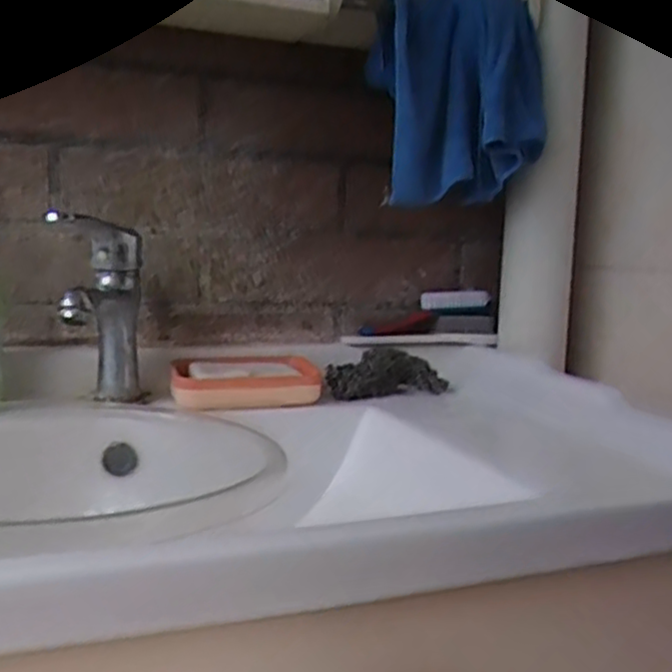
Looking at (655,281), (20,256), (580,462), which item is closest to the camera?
(580,462)

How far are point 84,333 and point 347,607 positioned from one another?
47.3 centimetres

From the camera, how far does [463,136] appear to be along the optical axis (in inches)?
28.23

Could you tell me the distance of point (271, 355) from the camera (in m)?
0.764

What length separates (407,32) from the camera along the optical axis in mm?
691

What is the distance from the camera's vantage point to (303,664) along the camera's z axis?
0.345 meters

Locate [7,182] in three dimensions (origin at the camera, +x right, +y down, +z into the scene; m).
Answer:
(-0.310, -0.145, 0.683)

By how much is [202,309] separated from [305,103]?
0.243 metres

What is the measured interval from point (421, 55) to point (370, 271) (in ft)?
0.769

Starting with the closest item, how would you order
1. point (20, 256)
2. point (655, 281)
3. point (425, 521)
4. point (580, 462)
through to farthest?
1. point (425, 521)
2. point (580, 462)
3. point (20, 256)
4. point (655, 281)

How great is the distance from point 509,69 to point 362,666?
590mm

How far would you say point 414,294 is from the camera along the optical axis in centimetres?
83.2

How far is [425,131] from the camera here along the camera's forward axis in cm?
71.1

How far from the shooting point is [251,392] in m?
0.667

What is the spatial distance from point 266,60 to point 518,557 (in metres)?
0.571

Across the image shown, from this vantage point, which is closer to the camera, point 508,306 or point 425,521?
point 425,521

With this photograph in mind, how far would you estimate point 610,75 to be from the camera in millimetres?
894

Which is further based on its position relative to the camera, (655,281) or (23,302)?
(655,281)

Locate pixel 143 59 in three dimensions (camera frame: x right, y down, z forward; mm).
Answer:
(-186, -268, 701)

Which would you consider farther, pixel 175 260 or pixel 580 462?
pixel 175 260

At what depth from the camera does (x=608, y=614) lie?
397mm

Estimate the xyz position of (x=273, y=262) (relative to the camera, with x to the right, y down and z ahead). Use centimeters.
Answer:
(-6.7, -7.9, 78.0)

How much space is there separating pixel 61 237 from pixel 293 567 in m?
0.485
